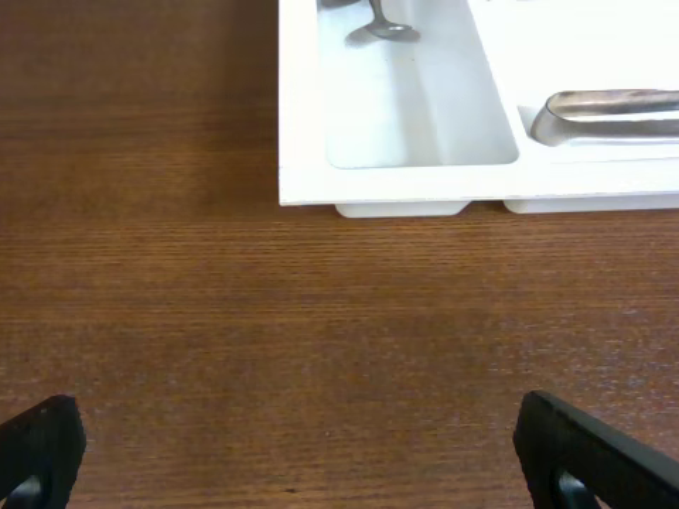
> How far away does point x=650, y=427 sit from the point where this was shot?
That's 17.8 cm.
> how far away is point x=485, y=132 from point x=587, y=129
My estimate is 6.8 cm.
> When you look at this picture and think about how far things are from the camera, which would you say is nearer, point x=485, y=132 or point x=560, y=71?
It's point x=485, y=132.
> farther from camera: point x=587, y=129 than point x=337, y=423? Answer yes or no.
Yes.
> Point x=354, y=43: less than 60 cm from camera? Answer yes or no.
Yes.
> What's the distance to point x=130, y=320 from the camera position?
About 18.6 cm.
